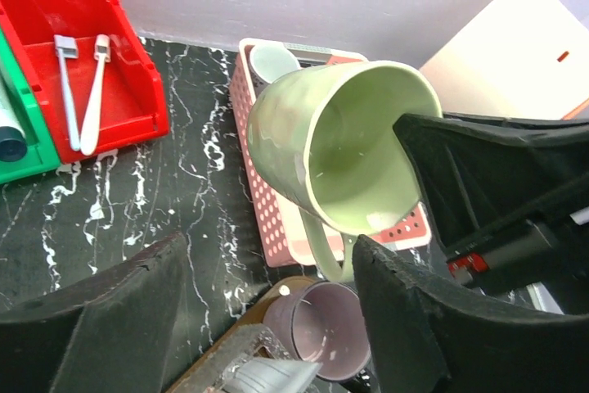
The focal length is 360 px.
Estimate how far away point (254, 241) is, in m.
0.45
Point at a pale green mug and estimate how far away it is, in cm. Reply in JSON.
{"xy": [327, 155], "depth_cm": 23.6}
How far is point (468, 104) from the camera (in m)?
0.48
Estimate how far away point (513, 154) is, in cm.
14.2
